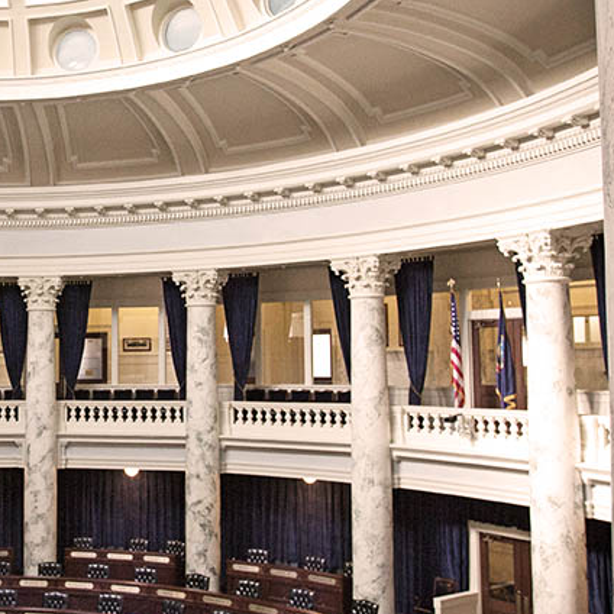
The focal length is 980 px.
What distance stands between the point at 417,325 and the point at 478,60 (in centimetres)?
491

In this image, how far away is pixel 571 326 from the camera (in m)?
12.7

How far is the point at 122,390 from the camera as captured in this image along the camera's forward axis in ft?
62.7

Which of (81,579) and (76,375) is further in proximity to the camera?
(76,375)

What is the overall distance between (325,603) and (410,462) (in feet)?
8.37

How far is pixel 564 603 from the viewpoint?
12074mm

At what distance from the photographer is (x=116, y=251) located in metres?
17.1

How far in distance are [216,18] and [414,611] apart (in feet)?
32.6

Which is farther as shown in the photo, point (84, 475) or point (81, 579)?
point (84, 475)

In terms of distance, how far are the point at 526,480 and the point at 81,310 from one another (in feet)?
29.5

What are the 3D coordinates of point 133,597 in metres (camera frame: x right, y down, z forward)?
(-2.55, 4.26, 14.38)

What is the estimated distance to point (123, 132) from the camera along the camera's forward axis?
1609cm

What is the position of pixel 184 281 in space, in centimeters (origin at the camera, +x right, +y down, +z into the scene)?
(-210, -44, 1671)

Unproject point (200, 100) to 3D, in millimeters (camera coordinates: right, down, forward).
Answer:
(-1628, -3151, 14857)

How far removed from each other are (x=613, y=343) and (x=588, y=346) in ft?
52.4

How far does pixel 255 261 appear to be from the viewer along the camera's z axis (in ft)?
52.6

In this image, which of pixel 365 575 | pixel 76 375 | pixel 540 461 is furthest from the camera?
pixel 76 375

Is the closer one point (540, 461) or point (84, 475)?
point (540, 461)

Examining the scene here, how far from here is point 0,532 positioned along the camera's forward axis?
19.3 m

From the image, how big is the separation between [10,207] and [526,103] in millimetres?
9231

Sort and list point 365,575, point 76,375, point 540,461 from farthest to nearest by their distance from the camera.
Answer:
point 76,375
point 365,575
point 540,461

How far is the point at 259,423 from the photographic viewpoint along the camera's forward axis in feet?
54.4

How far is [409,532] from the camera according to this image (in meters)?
16.7
